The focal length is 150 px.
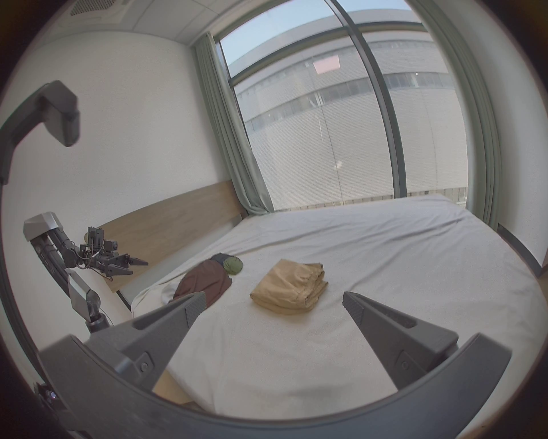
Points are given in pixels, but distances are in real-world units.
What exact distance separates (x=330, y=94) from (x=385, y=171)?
2.826 feet

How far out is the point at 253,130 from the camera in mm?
1471

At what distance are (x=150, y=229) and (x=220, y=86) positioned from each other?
1.590 m

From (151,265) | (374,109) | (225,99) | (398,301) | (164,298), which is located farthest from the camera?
(225,99)

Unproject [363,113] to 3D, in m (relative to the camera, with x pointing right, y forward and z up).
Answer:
(0.795, 1.005, 0.938)

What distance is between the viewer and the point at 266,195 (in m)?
1.626

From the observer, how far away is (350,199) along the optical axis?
4.397 feet

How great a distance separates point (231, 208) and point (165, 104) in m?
1.266

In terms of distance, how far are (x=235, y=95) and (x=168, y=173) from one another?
1197mm

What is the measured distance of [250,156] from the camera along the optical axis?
1461mm

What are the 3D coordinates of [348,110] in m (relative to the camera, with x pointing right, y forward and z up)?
(0.672, 1.046, 0.977)

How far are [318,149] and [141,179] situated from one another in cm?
151.4

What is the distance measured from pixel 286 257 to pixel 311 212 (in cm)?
67.7

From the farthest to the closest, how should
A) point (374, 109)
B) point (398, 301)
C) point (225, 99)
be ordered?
point (225, 99), point (374, 109), point (398, 301)

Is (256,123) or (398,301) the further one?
(256,123)

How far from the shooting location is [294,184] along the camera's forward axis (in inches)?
60.05

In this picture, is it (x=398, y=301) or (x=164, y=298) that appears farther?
(x=164, y=298)

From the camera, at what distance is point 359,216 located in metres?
0.943

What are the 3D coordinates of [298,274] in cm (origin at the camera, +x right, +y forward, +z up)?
(9.3, 53.2, -20.5)

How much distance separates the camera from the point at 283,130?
1.356m

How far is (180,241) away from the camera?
1.041 meters

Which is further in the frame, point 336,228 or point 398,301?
point 336,228

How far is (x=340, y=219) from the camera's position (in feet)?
3.256
